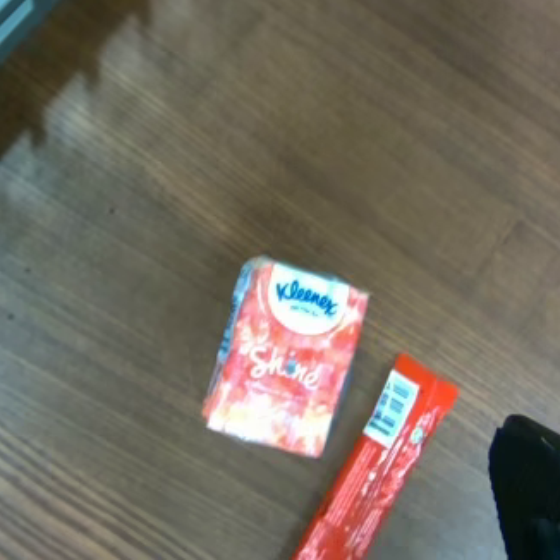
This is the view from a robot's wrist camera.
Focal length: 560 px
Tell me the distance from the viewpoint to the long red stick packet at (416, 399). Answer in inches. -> 10.6 inches.
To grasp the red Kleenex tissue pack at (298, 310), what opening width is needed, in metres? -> 0.054 metres or so.
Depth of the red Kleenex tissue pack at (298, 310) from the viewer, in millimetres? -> It's 236 millimetres away.
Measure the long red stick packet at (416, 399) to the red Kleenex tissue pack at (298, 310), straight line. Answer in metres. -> I'd say 0.086 metres.
